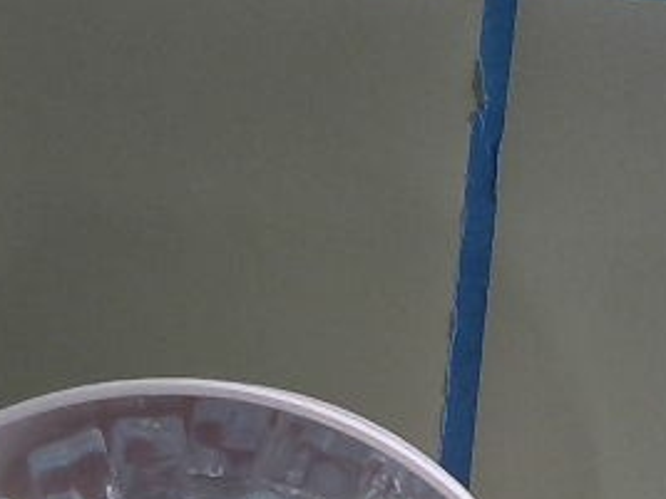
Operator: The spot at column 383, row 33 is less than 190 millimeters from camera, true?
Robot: No
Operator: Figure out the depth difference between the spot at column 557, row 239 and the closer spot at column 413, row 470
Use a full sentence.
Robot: The depth offset of the spot at column 557, row 239 relative to the spot at column 413, row 470 is 88 millimeters.
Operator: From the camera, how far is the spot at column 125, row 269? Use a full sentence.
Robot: The scene depth at the spot at column 125, row 269 is 372 millimeters.
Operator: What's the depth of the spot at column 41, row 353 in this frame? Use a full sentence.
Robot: The spot at column 41, row 353 lies at roughly 378 millimeters from the camera.
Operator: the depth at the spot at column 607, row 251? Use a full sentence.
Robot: From the viewpoint of this photo, the spot at column 607, row 251 is 348 millimeters away.
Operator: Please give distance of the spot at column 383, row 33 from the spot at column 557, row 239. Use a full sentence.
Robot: The real-world distance between the spot at column 383, row 33 and the spot at column 557, row 239 is approximately 83 millimeters.
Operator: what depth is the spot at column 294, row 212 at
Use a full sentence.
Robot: In this image, the depth of the spot at column 294, row 212 is roughly 362 millimeters.
